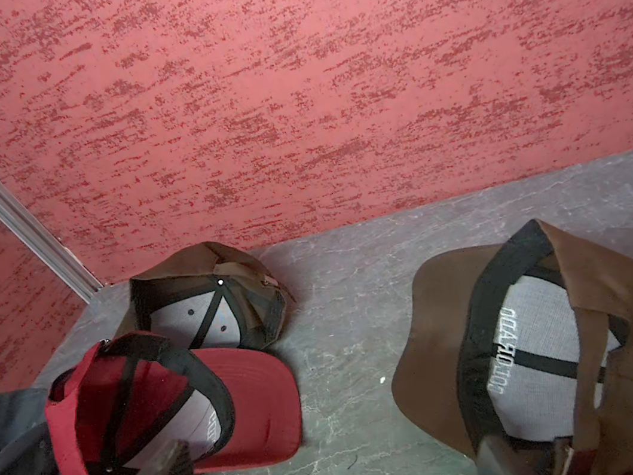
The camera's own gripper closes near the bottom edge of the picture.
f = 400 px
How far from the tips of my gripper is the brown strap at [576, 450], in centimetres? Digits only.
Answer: 19.3
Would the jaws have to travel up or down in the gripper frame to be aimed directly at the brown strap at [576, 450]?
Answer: down
